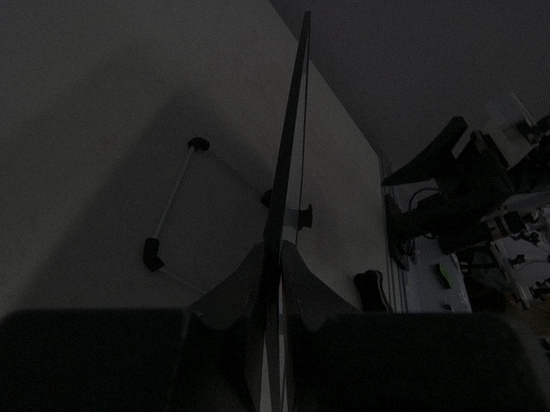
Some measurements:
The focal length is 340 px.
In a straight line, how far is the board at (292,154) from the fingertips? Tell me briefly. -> Distance from the claw tips to the board at (292,154) is estimated at 0.045 meters.
